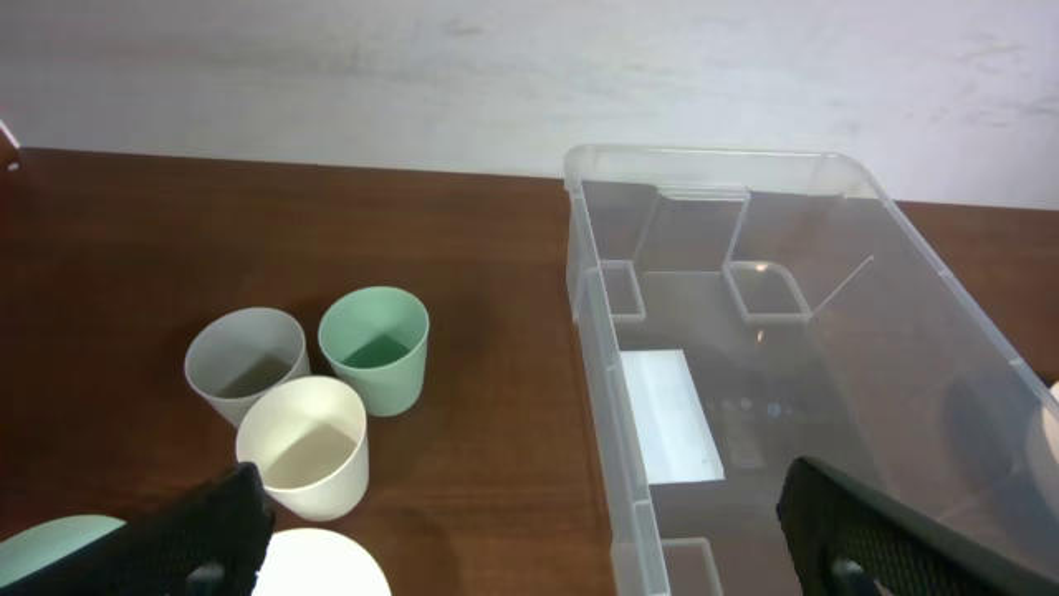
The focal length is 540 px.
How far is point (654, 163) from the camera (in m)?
0.479
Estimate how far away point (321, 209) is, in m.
0.588
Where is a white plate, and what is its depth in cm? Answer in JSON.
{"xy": [318, 563], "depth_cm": 32.5}
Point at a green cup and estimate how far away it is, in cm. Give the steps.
Position in the image: (376, 322)
Opposite edges: (373, 287), (373, 414)
Span in the image = 414 - 287 = 127 px
Real span: about 9.7 cm
Depth = focal length * real span / span in the image = 540 * 9.7 / 127 = 41.2 cm
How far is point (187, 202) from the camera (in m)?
0.578
